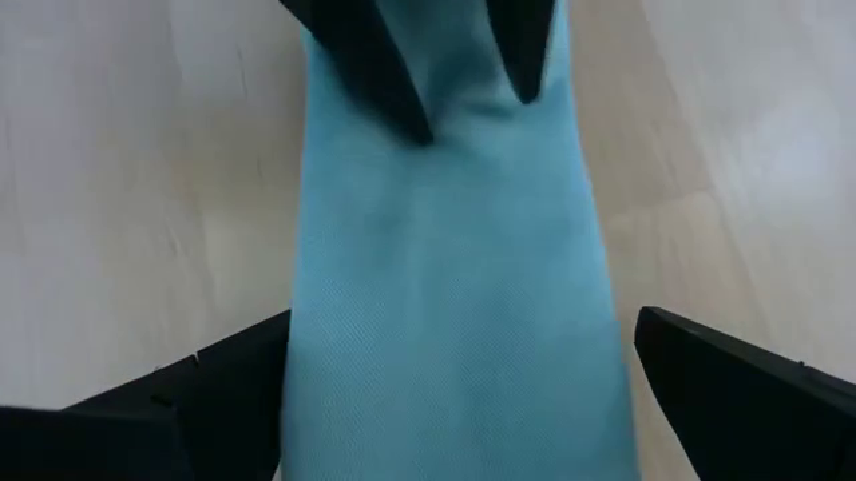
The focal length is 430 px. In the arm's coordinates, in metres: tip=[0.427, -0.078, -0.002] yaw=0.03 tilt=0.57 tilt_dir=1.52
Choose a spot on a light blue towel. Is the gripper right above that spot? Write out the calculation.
Light blue towel: pixel (456, 380)
Going straight down, the gripper lands at: (471, 320)
Gap right in the picture ≈ -0.004 m
Gap up in the picture ≈ -0.014 m
Picture right, in the arm's axes = (cos(yaw), sin(yaw)) = (cos(0.03), sin(0.03)) = (1.000, 0.030)
Picture up, in the arm's axes = (-sin(yaw), cos(yaw)) = (-0.030, 1.000)
Move = gap right × picture right + gap up × picture up = -0.004 × (1.000, 0.030) + (-0.014) × (-0.030, 1.000) = (-0.004, -0.014) m
Goal = tip + move = (0.427, -0.078) + (-0.004, -0.014) = (0.423, -0.092) m
Length of the move = √((-0.004)² + (-0.014)²) = 0.015 m
Lined up (within 0.02 m)? 0.015 < 0.02, so yes
